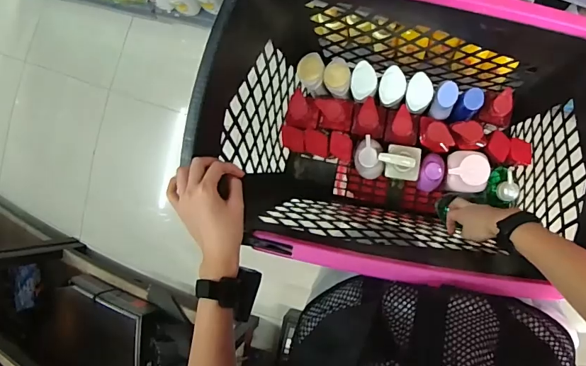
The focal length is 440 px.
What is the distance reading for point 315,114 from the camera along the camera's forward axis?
0.748 m

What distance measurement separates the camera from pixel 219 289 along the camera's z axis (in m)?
0.488

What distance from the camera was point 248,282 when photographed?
54.0 cm

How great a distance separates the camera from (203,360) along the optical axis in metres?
0.456

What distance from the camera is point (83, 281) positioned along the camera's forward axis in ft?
4.441

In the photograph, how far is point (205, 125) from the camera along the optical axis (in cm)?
57.0

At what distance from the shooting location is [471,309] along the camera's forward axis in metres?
0.427

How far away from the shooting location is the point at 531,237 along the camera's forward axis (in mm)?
460
